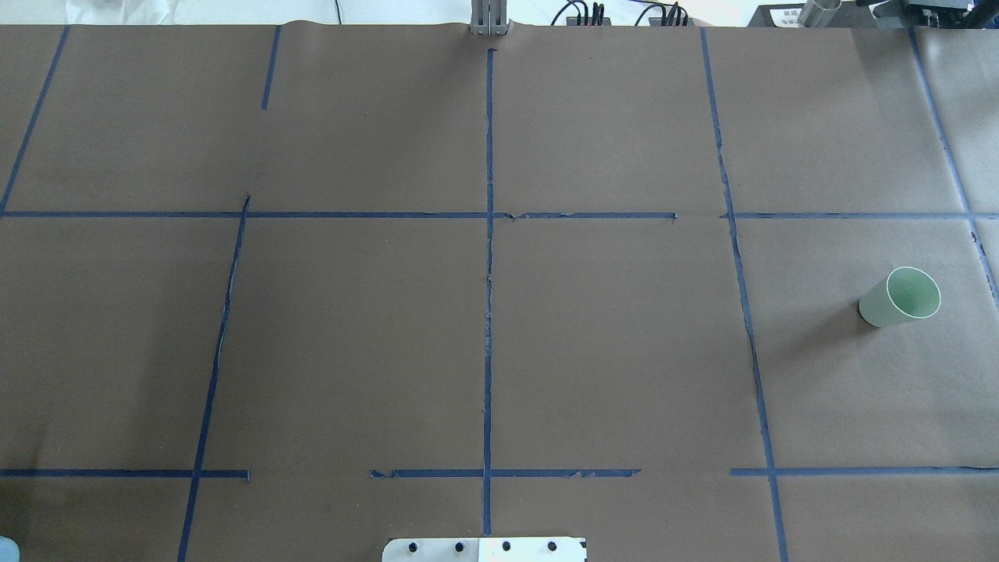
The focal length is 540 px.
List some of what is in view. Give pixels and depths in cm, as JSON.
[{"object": "metal cup", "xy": [817, 13], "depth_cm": 106.8}, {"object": "aluminium frame post", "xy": [488, 17], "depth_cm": 98.9}]
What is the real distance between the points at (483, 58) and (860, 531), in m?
0.961
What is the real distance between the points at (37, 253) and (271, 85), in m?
0.463
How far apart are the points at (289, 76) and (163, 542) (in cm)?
77.0
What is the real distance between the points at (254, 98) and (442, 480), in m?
0.742
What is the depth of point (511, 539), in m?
0.720
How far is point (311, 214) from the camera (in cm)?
89.7
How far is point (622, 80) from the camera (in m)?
0.995
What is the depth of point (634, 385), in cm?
80.0
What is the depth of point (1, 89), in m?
0.978
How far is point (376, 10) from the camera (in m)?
1.198
